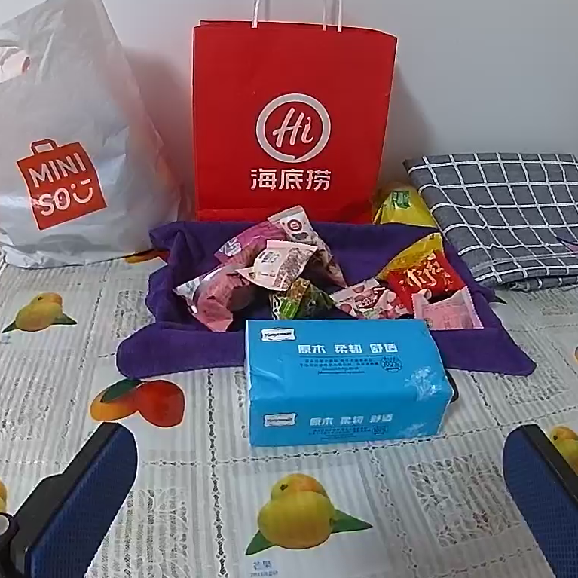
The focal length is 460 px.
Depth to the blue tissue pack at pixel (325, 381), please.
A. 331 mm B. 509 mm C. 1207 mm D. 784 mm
A
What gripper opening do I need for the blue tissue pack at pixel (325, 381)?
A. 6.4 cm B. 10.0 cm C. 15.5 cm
B
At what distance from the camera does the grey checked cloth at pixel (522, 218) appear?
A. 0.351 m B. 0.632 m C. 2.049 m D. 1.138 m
B
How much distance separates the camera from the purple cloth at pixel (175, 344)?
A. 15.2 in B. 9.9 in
A
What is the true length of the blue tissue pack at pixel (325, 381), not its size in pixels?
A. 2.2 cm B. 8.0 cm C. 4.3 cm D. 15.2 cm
D
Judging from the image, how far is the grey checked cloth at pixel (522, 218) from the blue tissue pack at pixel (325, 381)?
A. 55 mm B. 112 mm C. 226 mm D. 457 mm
D
